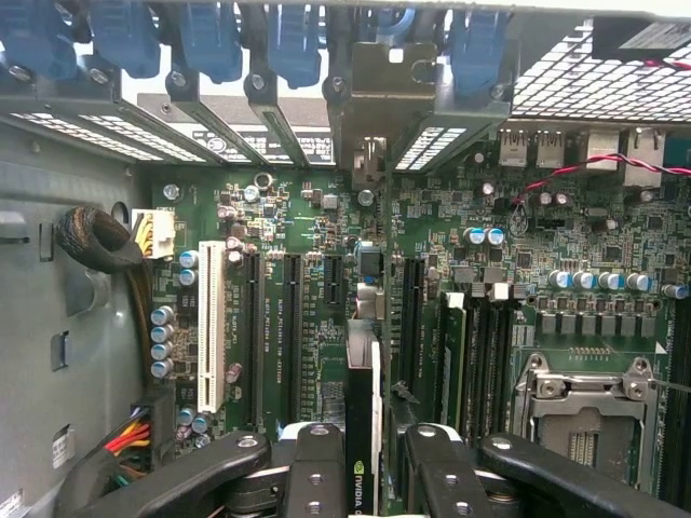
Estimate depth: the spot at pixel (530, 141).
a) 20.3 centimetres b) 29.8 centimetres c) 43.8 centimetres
a
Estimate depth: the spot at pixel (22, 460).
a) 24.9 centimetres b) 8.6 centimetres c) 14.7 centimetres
c
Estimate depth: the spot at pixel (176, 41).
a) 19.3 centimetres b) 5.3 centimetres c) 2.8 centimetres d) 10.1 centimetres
d
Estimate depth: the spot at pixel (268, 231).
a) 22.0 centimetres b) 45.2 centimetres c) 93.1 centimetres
a
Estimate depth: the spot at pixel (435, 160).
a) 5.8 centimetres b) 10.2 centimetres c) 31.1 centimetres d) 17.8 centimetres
d
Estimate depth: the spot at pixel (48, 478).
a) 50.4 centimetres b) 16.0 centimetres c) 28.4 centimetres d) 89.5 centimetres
b
